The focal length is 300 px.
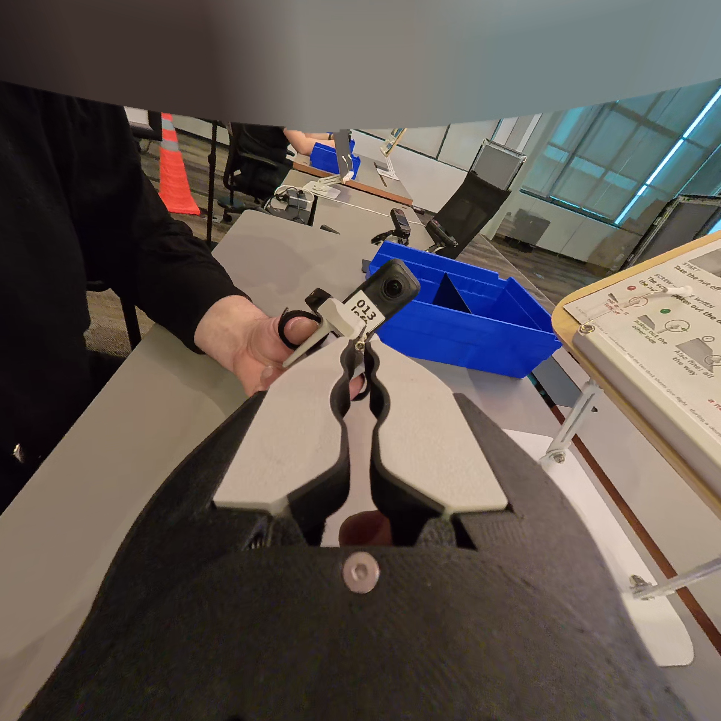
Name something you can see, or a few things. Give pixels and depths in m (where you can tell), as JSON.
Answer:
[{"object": "wooden-edged instruction board", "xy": [643, 351], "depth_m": 0.258}, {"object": "grey table", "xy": [117, 448], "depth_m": 0.251}, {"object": "white sheet", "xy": [585, 487], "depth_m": 0.368}, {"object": "blue bin", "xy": [468, 323], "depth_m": 0.427}, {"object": "small nut", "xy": [359, 344]}]

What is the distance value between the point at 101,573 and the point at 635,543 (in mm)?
495

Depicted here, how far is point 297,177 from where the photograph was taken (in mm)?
1628

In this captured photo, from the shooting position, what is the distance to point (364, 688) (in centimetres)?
3.9

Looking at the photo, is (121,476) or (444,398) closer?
(444,398)

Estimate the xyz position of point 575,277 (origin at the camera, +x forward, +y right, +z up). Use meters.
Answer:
(4.863, 3.462, 1.337)

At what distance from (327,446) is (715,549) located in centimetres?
55.8

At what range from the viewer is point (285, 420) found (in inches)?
3.34

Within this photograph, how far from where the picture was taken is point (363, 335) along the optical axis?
0.580 feet

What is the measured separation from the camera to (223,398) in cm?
32.0

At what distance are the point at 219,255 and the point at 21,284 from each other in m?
0.357

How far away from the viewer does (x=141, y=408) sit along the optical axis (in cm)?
28.3

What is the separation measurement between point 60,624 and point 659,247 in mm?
1609

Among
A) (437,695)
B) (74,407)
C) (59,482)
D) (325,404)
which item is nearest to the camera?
(437,695)

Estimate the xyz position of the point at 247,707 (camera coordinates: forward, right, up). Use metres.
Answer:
(0.038, -0.014, -0.043)

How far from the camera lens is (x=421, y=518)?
0.223 feet

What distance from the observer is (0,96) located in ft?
0.625
